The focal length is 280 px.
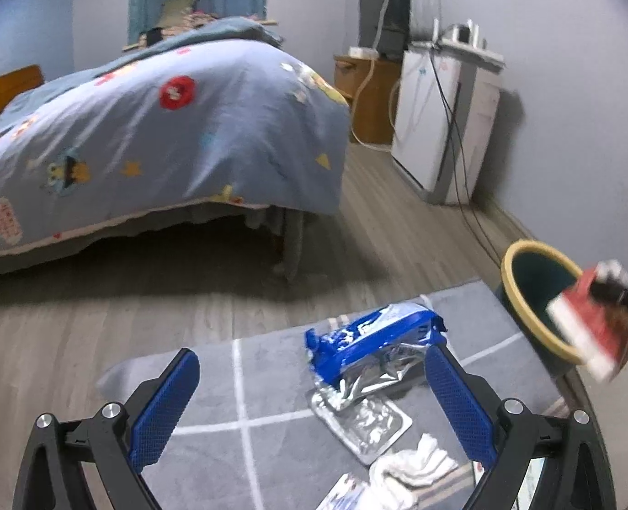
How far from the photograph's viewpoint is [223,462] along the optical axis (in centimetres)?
20.1

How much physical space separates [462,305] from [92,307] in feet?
2.775

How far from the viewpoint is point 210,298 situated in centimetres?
63.9

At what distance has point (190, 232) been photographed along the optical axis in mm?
826

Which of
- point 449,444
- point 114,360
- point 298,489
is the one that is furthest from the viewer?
point 114,360

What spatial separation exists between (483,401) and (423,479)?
0.209 m

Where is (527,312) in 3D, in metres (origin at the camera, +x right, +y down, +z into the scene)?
(0.291, 0.073, 0.296)

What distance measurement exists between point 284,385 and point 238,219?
0.697 m

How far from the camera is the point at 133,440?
2.08 inches

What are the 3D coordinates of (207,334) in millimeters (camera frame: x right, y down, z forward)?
(-231, 171, 563)

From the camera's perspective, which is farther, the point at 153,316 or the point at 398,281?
the point at 398,281

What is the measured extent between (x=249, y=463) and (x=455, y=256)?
798 millimetres

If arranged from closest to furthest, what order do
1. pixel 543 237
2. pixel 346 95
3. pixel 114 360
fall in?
pixel 114 360 < pixel 543 237 < pixel 346 95

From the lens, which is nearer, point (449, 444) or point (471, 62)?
point (449, 444)

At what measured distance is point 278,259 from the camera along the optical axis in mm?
732

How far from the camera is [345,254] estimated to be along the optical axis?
77.6cm

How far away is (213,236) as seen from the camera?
812 millimetres

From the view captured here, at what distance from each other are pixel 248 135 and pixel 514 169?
3.070 feet

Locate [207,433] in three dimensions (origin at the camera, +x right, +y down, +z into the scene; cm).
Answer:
(-10.5, 17.4, 22.0)

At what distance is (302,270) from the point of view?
0.720 meters

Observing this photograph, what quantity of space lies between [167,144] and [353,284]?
0.535m

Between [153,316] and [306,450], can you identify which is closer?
[306,450]

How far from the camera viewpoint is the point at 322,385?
23.4 cm
